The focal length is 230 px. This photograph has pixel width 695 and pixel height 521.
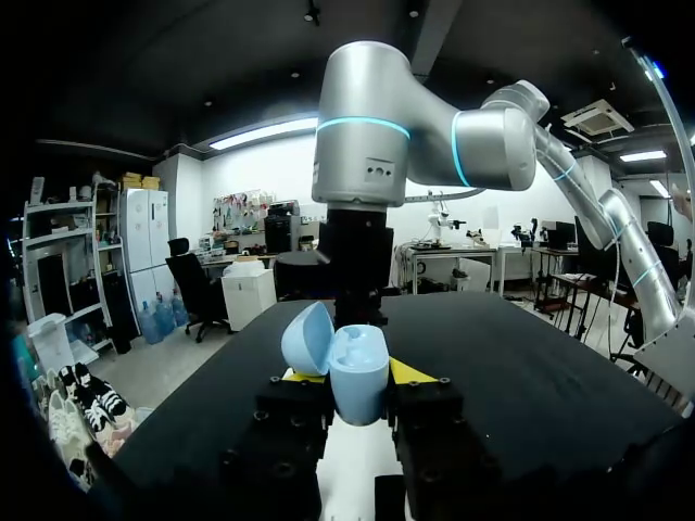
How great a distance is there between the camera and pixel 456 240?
2.754m

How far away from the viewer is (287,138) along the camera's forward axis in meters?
2.907

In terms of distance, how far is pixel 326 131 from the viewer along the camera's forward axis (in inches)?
7.09

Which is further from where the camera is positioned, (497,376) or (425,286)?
(425,286)

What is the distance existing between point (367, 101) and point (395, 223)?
2926mm

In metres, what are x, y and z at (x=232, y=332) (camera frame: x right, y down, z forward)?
(-1.426, 0.648, 2.157)

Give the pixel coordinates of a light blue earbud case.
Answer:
(358, 365)

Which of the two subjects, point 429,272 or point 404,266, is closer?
point 404,266

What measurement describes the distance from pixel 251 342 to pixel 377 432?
1.075 feet

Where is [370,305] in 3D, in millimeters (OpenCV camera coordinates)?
(7, 31, 217)

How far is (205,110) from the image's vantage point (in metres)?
2.205

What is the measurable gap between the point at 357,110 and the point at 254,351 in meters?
0.410

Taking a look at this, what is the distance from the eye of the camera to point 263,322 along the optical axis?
0.517 m

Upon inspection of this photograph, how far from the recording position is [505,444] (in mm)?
147

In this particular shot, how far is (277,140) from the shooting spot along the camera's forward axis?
2.913m

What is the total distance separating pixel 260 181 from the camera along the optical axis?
300.2 cm

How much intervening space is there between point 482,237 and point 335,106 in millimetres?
2575
